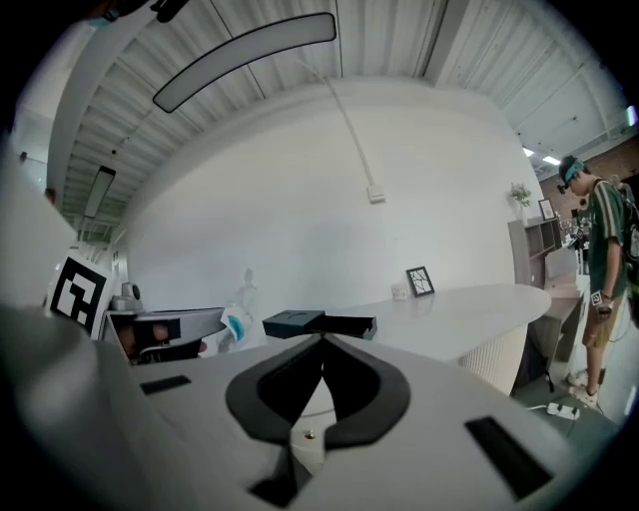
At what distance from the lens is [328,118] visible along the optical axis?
2.771ft

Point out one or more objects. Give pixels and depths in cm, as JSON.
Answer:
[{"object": "box", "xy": [294, 321], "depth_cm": 53.1}]

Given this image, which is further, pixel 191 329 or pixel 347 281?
pixel 347 281

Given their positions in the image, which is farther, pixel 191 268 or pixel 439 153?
pixel 191 268

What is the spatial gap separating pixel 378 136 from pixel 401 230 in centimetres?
64.5

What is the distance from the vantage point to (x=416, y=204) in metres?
0.755

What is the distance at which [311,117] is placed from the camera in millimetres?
862

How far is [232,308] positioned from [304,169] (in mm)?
909

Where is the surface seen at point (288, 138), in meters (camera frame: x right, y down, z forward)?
(-0.228, -0.809, 0.872)

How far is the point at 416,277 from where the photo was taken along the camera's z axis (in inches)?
28.14

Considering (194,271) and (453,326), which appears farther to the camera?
(194,271)

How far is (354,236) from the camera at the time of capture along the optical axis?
0.791 m

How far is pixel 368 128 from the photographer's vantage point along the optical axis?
31.80 inches

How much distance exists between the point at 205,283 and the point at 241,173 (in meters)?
0.823

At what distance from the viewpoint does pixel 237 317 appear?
14.9 cm

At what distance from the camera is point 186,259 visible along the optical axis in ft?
3.106

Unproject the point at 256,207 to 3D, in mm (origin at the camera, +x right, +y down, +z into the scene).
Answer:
(-406, -303, 874)

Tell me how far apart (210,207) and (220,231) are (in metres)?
0.229
